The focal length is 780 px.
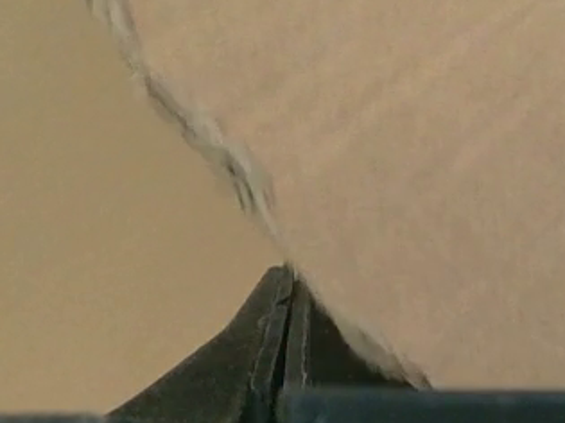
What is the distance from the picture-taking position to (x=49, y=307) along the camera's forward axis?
0.798 ft

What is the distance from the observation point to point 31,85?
23.1cm

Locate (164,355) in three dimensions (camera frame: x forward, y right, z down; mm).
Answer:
(232, -34, 42)

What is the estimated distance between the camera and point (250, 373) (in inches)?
3.63

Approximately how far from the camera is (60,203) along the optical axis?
0.236 metres

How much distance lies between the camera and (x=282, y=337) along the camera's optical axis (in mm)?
106

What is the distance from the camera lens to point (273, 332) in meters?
0.108

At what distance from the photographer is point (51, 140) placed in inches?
9.15

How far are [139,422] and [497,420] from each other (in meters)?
0.051

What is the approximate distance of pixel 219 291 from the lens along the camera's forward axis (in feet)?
0.733

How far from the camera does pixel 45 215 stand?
0.238 m

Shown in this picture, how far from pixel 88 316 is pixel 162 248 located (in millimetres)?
34

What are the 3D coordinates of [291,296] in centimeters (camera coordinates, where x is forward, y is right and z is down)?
(12.1, 0.2, 1.3)

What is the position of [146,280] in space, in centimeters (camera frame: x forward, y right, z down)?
(23.0, -3.9, 2.0)

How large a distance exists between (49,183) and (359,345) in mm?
162
